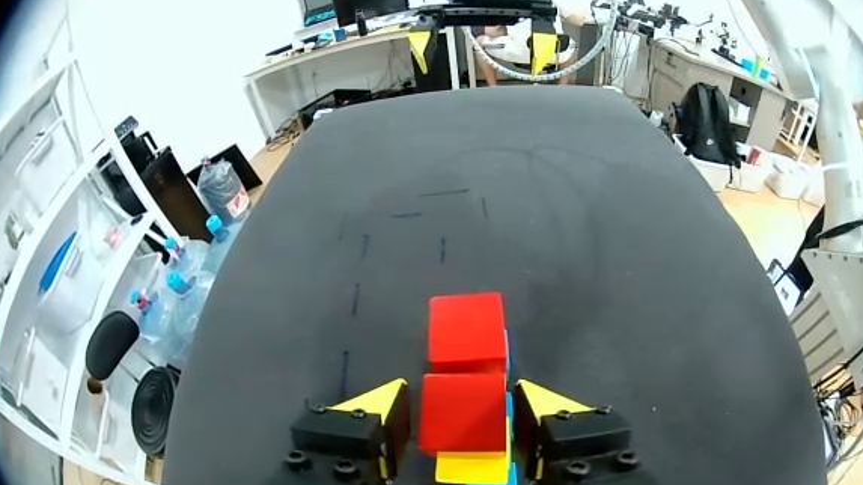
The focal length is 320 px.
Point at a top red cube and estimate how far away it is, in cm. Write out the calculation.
Pixel: (467, 326)
Edge pixels: (429, 332), (505, 332)
Size in the image = 505 - 429 = 76 px
Real size ~ 3.0 cm
Depth = focal length * real size / size in the image = 320 * 3.0 / 76 = 12.6 cm
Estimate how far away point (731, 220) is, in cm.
30.5
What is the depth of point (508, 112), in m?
0.508
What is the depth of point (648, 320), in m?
0.242
